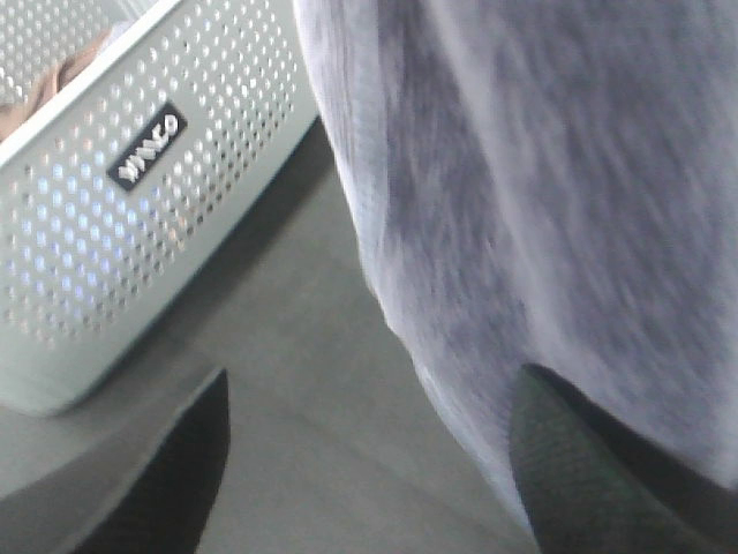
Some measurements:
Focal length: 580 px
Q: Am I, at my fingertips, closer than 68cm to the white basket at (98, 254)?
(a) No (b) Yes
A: (b) Yes
